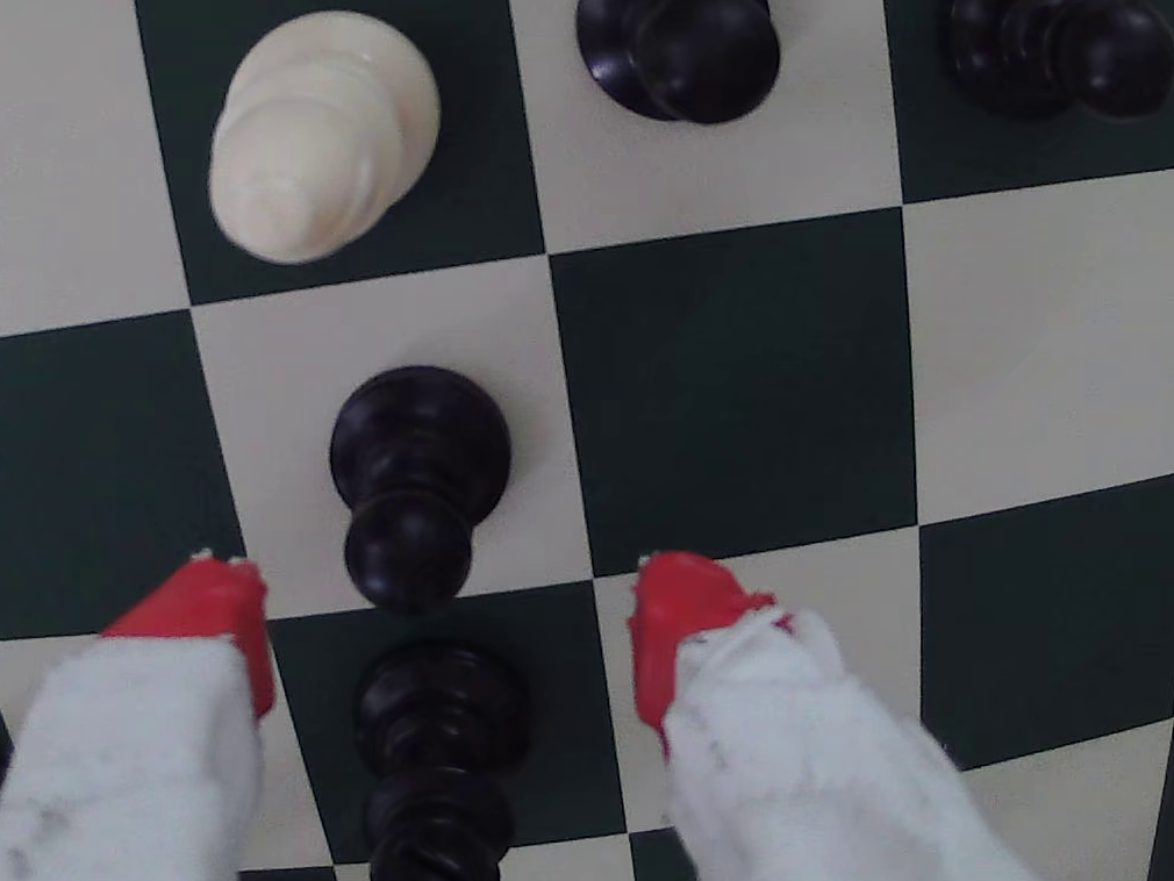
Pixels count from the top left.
- For a 0.04 metres opening, is the black pawn seen at (417, 442) narrow enough? Yes or no?
- yes
- Can you tell how far the black pawn seen at (417, 442) is from the camera?
- 0.141 metres
